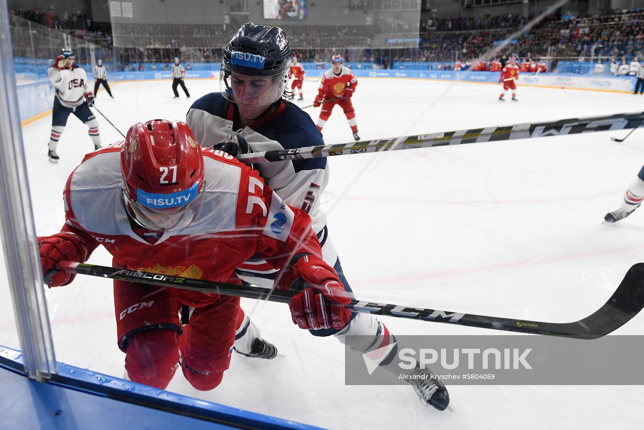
the hockey skate at (x=430, y=389) width, estimated (meters) = 0.10
width across the red hockey helmet at (x=162, y=175) (meters) = 0.23
width of the red hockey glove at (x=315, y=294) in scene (meters) = 0.18
width across the navy blue hockey helmet at (x=256, y=64) (meters) = 0.25
depth to the navy blue hockey helmet at (x=256, y=64) (meters) = 2.16
